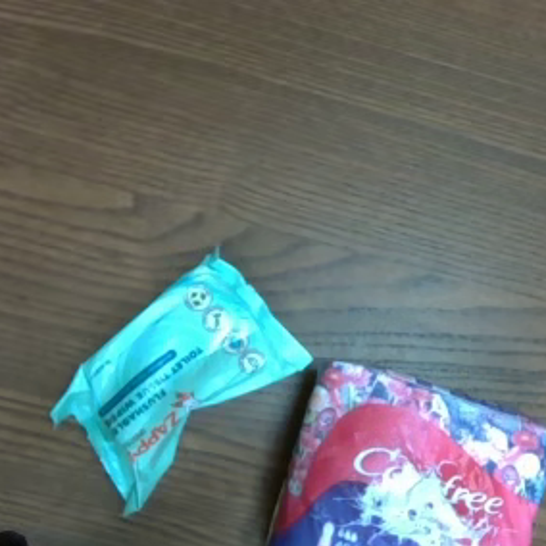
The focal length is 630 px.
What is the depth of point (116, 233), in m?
0.35
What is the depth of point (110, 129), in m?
0.36
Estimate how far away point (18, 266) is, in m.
0.34
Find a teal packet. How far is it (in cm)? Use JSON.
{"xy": [204, 347], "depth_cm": 33.0}
